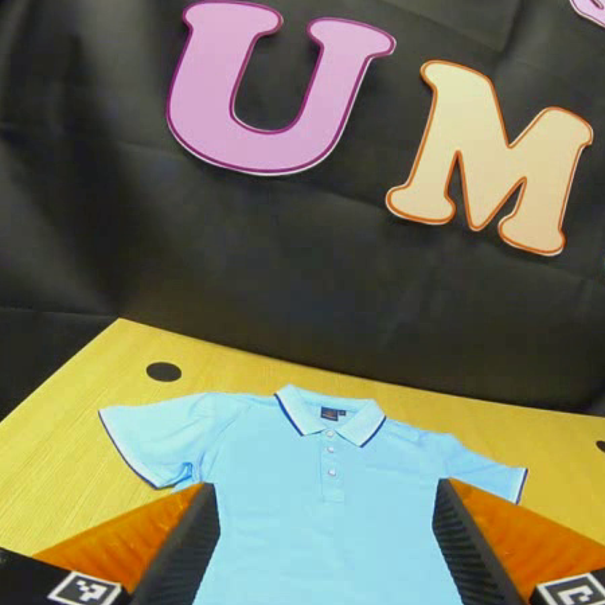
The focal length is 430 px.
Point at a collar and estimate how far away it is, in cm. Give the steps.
Position in the image: (300, 404)
Opposite edges: (281, 407), (381, 425)
Apparent size = sqrt((381 - 281)^2 + (425 - 407)^2) = 102 px
True size: about 14.1 cm
Depth = focal length * true size / apparent size = 430 * 14.1 / 102 = 59.4 cm
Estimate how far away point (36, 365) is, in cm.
64.0
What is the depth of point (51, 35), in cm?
44.8
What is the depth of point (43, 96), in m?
0.494
